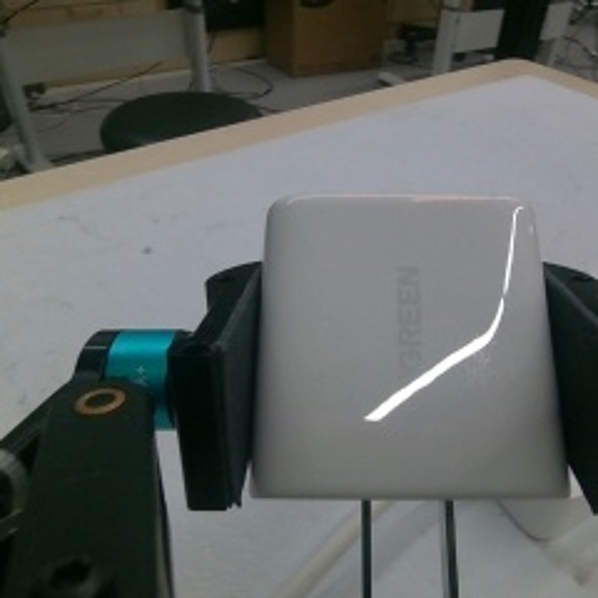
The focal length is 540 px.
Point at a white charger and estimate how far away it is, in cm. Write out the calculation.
Pixel: (409, 392)
Edges: (260, 347), (549, 347)
Apparent size = 549 - 260 = 289 px
Real size ~ 4.9 cm
Depth = focal length * real size / apparent size = 540 * 4.9 / 289 = 9.2 cm
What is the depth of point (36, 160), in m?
1.557
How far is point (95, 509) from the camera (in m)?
0.053
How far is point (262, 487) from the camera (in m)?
0.085
